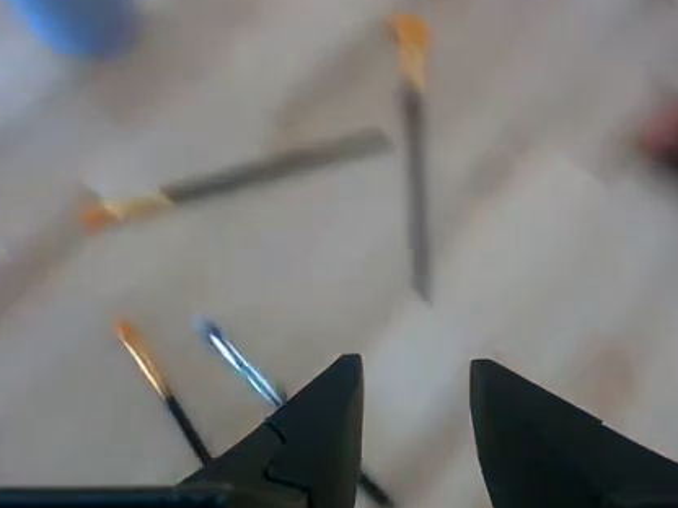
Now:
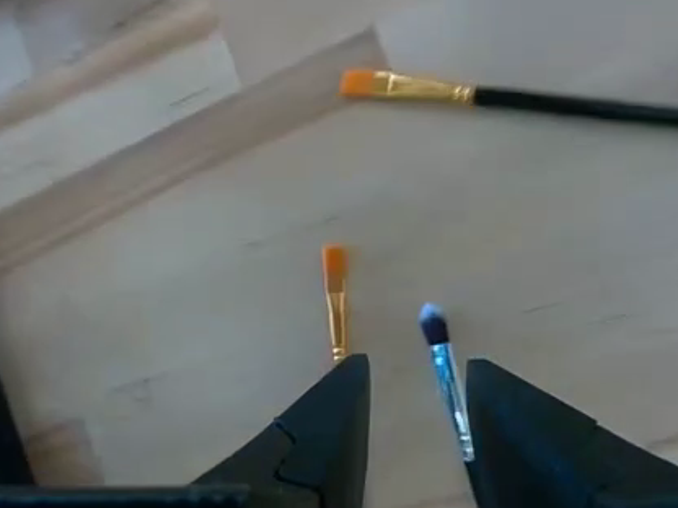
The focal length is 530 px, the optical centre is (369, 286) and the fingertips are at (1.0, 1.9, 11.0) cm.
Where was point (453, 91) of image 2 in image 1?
[159, 200]
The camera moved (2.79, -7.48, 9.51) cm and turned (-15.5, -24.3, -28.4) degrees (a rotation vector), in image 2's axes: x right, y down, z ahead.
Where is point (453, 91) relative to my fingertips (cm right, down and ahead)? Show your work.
In image 1: (159, 200)
Lens distortion: small
Without the rotation = (159, 200) rotated by (15.5, 24.3, 28.4) degrees = (483, 14)
Disparity in y = 14 − 91 = -77 px
Pixels from centre = 14 − 286 = -272 px
Depth = (focal length × move down − pixels from centre × move ahead) / disparity = (530 × (-7.48) − (-272) × 9.51) / (-77) = (-3964.4 − (-2586.72)) / (-77) = -1377.68 / (-77) = 17.9 cm
Right of the camera = (x − centre x) × depth / focal length = (453 − 369) × 17.9 / 530 = 2.8 cm
Down from the camera = (y − centre y) × depth / focal length = (91 − 286) × 17.9 / 530 = -6.6 cm
Offset = (right, down, depth) − fingertips = (2.8, -6.6, 17.9) − (1.0, 1.9, 11.0) = (1.8, -8.5, 6.9) cm
Is that point where the fingertips would close? no
